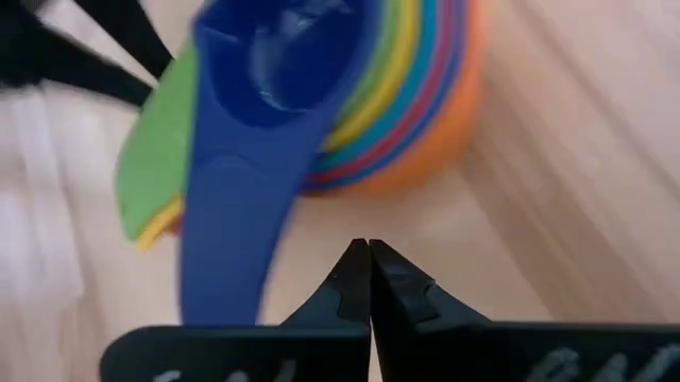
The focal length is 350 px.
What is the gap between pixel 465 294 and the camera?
5.06 inches

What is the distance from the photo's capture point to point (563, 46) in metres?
0.122

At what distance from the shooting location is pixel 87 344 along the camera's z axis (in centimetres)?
23.2

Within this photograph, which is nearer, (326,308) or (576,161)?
(326,308)

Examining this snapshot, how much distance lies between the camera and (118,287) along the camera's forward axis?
0.730ft

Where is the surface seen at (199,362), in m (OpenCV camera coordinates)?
(-0.014, 0.017, 0.035)

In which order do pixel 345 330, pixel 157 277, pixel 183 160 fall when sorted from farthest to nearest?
pixel 157 277
pixel 183 160
pixel 345 330

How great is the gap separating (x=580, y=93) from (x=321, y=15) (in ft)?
0.304

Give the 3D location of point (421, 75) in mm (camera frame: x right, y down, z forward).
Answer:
(22, -31, 91)

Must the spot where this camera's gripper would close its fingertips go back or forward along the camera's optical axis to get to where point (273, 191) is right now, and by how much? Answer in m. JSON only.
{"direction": "back", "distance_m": 0.019}

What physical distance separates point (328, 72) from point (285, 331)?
79mm

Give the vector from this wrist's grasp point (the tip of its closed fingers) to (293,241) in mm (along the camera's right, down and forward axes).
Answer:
(-31, 4, 56)

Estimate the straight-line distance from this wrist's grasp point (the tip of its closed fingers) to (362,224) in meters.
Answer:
0.041

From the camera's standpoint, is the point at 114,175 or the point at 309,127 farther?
the point at 114,175

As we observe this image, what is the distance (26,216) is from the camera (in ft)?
0.946

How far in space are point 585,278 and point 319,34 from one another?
0.379ft

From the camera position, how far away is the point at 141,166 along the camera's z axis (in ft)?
0.400

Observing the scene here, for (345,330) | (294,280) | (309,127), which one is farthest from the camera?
(294,280)

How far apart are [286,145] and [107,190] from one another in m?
0.209

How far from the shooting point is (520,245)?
12.2 centimetres

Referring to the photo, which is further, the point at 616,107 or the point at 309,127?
the point at 616,107

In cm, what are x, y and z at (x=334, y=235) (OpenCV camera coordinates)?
(-0.1, 1.9, 15.6)

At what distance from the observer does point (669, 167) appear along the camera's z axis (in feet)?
0.347

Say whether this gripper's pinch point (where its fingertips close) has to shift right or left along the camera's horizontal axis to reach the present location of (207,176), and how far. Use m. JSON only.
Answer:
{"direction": "left", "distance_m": 0.048}

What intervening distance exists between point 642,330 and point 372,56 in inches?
2.91

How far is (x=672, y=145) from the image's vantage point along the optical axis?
0.106 metres

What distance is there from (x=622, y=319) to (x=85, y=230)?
1.002 ft
